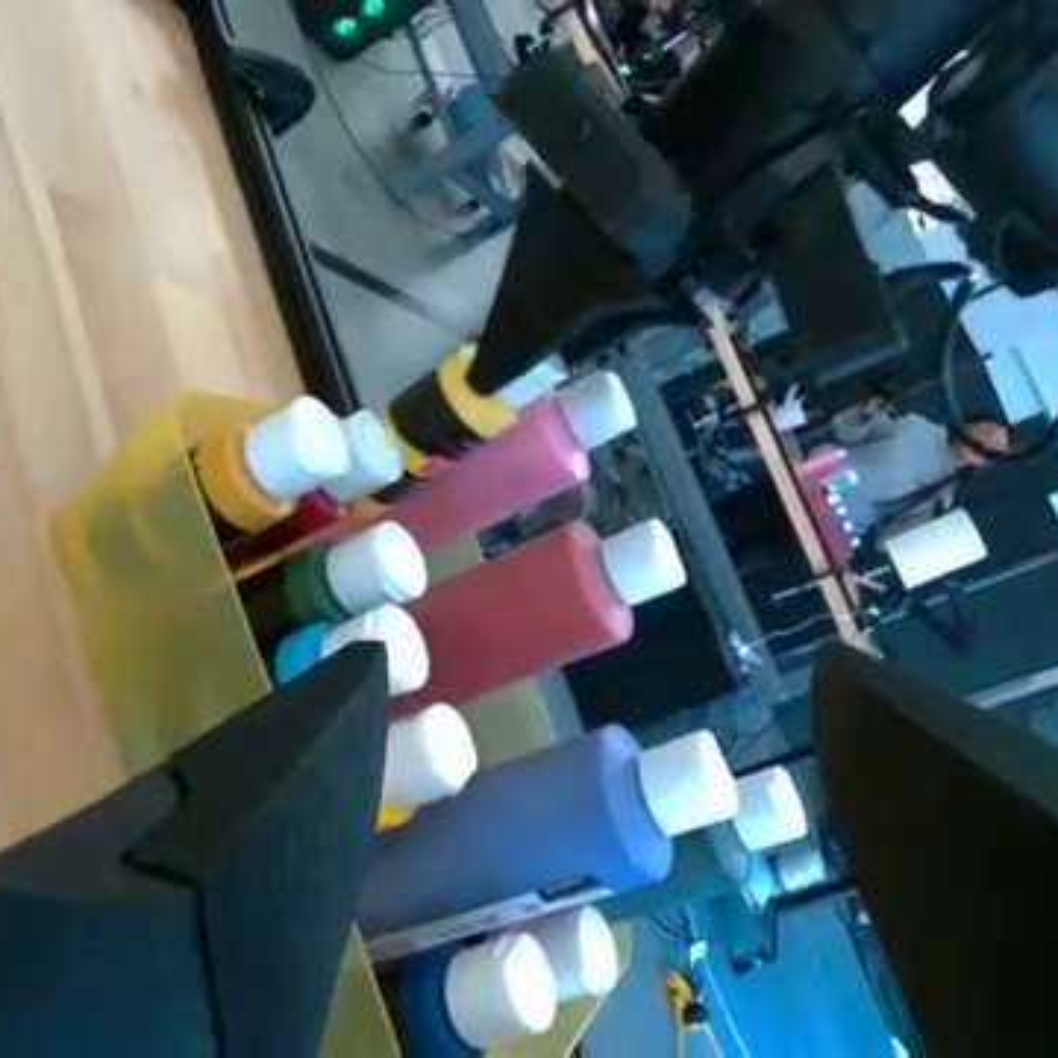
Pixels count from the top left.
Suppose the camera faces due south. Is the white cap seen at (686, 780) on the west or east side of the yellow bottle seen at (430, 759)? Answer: west
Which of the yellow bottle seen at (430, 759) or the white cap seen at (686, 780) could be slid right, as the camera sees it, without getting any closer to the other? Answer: the white cap
